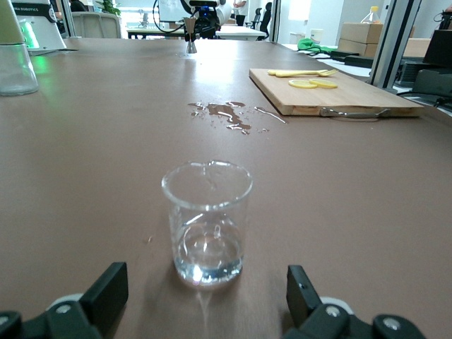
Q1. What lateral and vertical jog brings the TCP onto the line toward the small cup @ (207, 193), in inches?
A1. 0.2 inches to the left; 1.4 inches up.

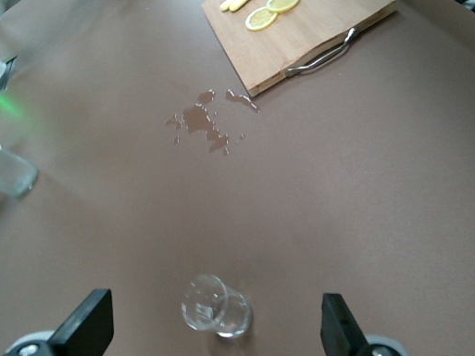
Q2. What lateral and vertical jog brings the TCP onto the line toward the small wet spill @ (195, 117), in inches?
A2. 2.5 inches to the left; 3.7 inches up.

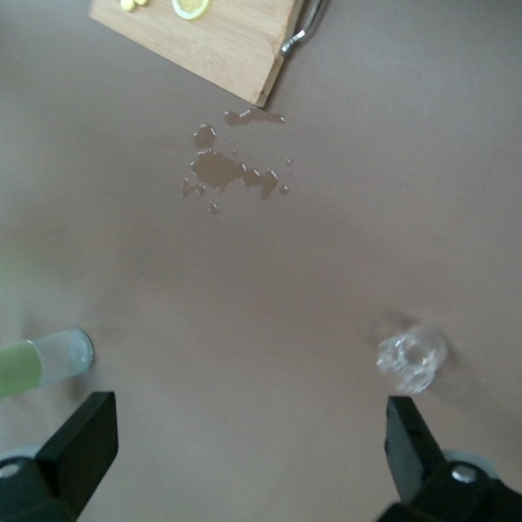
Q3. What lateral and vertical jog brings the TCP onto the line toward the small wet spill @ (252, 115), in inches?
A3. 1.0 inches to the left; 6.2 inches up.

